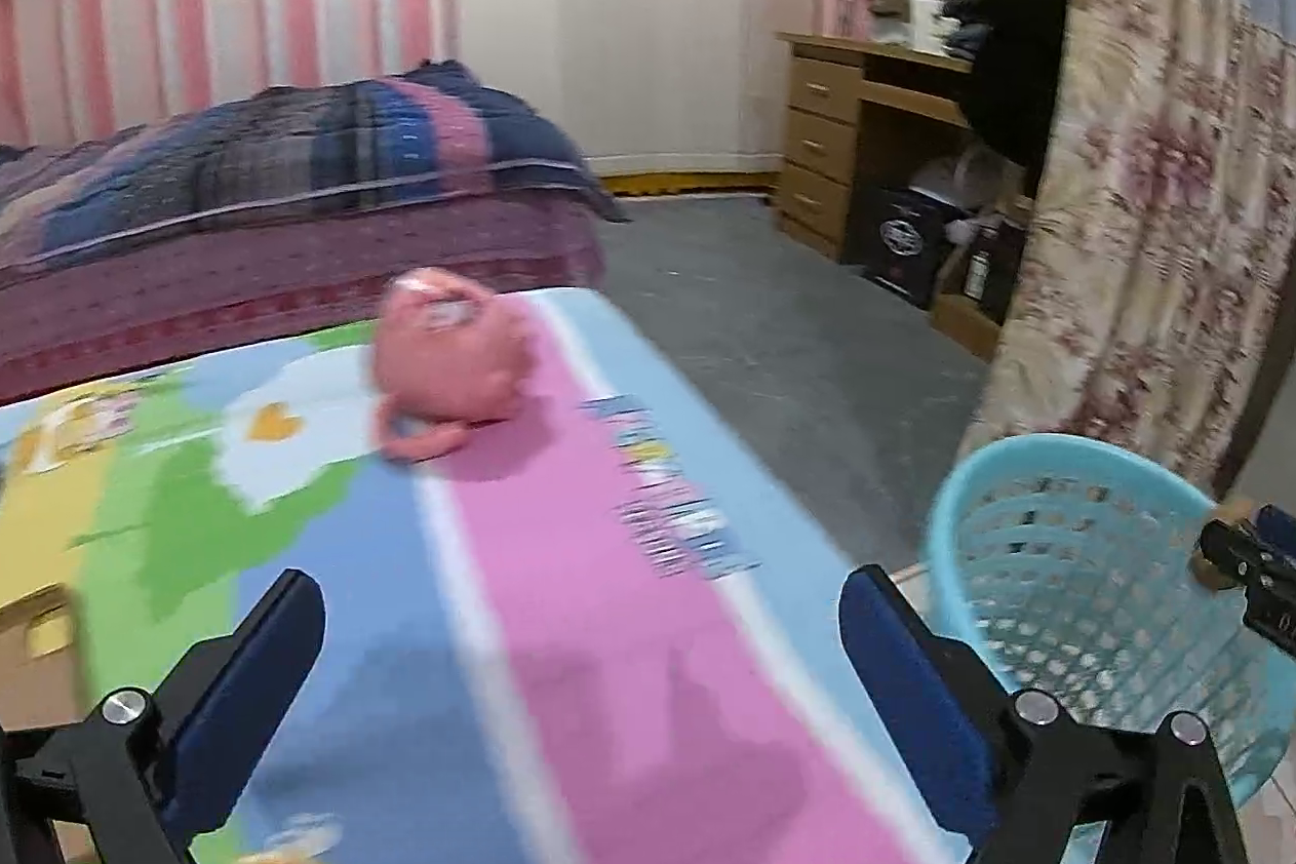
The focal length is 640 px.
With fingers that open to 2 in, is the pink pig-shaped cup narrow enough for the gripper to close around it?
no

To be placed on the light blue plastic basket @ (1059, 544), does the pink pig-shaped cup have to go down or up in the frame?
down

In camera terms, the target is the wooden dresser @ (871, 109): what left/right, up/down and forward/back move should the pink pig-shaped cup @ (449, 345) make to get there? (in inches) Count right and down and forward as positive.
38.1, -34.0, 53.0

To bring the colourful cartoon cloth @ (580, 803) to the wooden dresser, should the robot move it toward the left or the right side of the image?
right

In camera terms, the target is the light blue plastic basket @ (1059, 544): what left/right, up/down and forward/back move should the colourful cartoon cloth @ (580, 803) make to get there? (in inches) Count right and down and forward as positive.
12.4, -1.4, 5.7

